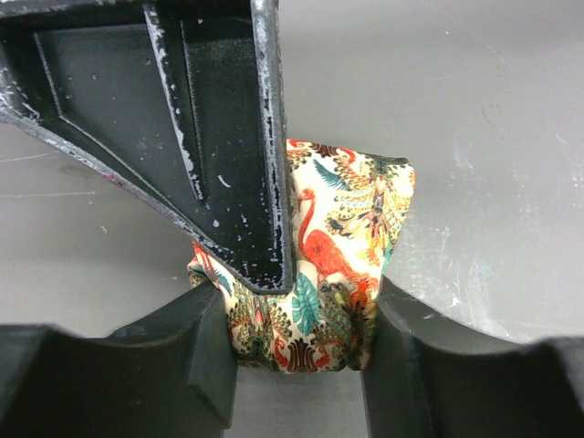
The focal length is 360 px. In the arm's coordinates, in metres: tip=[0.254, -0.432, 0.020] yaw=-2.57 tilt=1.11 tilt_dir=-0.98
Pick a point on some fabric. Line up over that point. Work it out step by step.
Fabric: at (351, 196)
Going straight down, the gripper lands at: (298, 265)
Offset right in the image ≈ 0.017 m
Offset up in the image ≈ 0.014 m
Image right, in the arm's axes = (cos(yaw), sin(yaw)) = (cos(-2.57), sin(-2.57)) = (-0.841, -0.541)
Image up, in the arm's axes = (-sin(yaw), cos(yaw)) = (0.541, -0.841)
Move = offset right × image right + offset up × image up = 0.017 × (-0.841, -0.541) + 0.014 × (0.541, -0.841) = (-0.007, -0.021) m
Target = tip + move = (0.254, -0.432) + (-0.007, -0.021) = (0.247, -0.453) m
Length of the move = √((-0.007)² + (-0.021)²) = 0.022 m
Lined up to begin with (within 0.02 m)? 0.022 ≥ 0.02, so no
